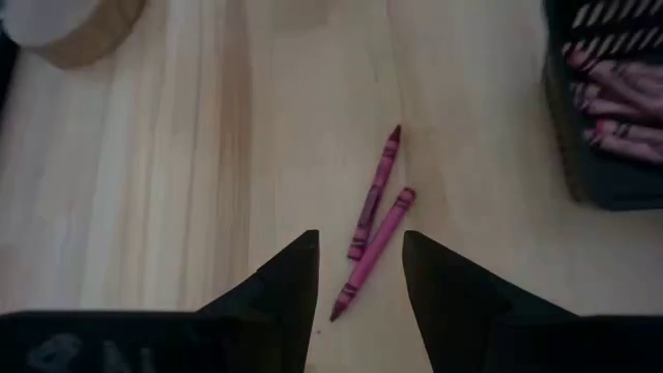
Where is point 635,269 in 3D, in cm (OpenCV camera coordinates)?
(15.4, 4.1, 17.0)

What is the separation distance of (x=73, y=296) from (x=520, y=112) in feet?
1.12

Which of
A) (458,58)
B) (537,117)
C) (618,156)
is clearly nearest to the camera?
(618,156)

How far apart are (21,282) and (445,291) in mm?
342

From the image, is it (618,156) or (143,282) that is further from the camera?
(143,282)

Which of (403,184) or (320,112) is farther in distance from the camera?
(320,112)

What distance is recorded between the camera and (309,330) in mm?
87

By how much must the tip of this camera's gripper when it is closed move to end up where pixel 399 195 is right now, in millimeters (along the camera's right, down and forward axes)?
(30, -16, 98)

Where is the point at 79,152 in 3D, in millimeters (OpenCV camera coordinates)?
(-224, -32, 293)

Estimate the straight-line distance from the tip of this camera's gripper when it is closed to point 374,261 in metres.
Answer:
0.09

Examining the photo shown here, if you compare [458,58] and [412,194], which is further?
[458,58]

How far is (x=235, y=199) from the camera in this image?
24.0 centimetres

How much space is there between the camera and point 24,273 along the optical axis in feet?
0.89

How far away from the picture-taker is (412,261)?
0.10 metres

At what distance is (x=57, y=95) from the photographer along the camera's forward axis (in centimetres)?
32.2

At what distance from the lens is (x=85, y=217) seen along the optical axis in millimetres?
271

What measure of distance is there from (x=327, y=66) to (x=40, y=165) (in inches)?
10.81

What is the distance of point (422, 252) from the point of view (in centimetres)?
8.8

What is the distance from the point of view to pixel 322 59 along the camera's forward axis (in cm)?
25.5

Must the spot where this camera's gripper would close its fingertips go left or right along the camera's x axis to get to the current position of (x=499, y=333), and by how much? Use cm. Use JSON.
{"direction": "right", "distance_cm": 1.8}

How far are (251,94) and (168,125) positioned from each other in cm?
7.6

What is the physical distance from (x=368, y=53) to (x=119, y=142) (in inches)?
8.66

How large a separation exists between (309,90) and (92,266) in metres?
0.21

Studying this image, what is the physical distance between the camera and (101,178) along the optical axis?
0.28 m

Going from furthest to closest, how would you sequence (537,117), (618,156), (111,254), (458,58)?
(111,254) → (458,58) → (537,117) → (618,156)

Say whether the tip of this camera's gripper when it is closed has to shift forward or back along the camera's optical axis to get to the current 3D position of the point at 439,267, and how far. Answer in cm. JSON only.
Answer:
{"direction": "back", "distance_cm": 3.2}

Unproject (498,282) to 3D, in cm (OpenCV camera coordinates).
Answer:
(3.5, 2.0, 7.1)
